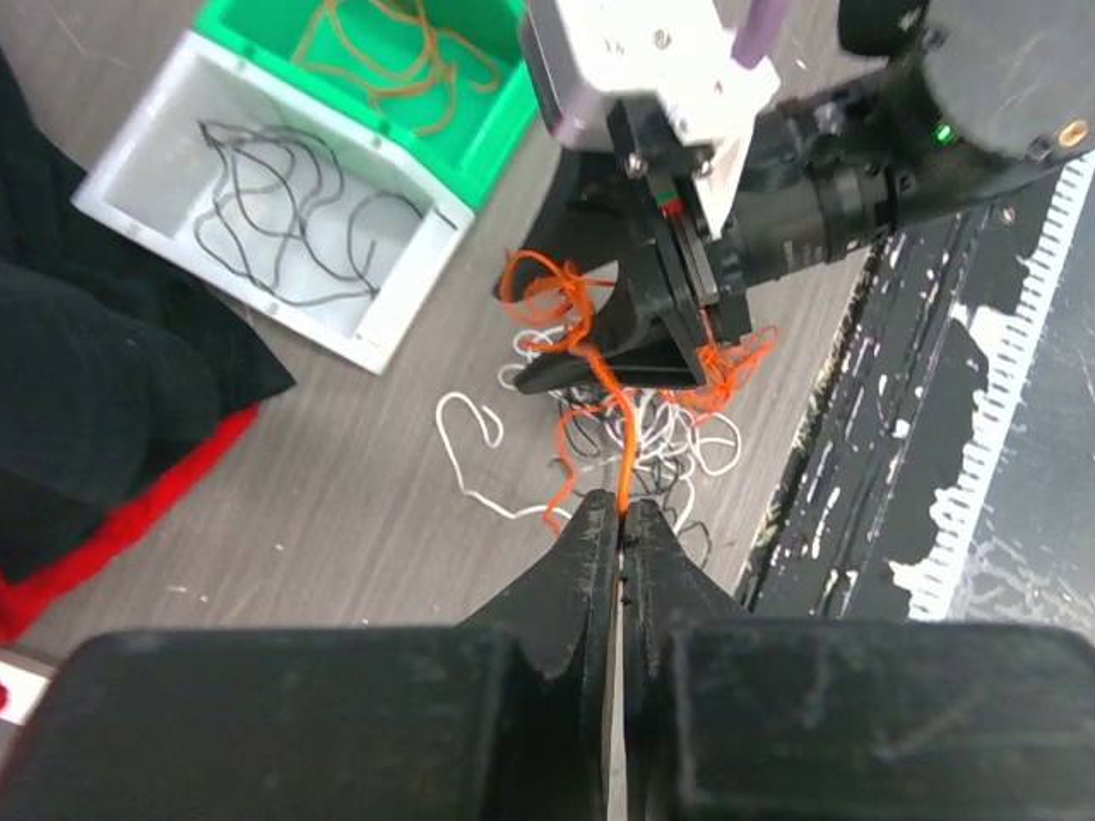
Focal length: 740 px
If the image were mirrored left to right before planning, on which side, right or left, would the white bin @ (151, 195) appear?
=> right
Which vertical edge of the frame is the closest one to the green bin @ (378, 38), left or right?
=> left
